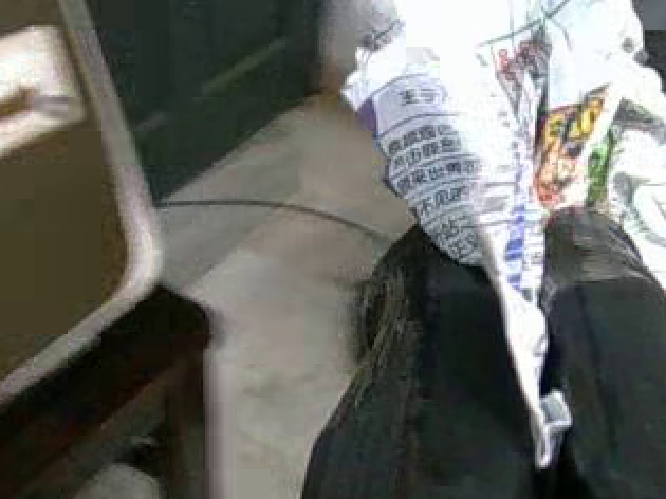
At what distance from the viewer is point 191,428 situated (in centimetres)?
67.9

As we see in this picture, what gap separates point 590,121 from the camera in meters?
0.09

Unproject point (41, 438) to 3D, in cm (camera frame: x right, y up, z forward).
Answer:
(-17.3, -11.3, 54.5)

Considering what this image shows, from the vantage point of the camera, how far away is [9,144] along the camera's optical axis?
43.0cm

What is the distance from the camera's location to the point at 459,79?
7.3 centimetres

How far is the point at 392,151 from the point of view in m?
0.07

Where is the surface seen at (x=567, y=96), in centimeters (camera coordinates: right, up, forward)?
(2.6, 1.7, 9.0)

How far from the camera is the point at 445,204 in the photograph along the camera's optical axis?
0.240ft

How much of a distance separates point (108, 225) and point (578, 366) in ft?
1.48

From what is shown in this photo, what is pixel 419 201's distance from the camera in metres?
0.07

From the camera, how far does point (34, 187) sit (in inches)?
17.55

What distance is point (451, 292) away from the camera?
6.9 cm

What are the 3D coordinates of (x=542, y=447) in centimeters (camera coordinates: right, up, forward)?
(1.5, -1.4, 6.0)
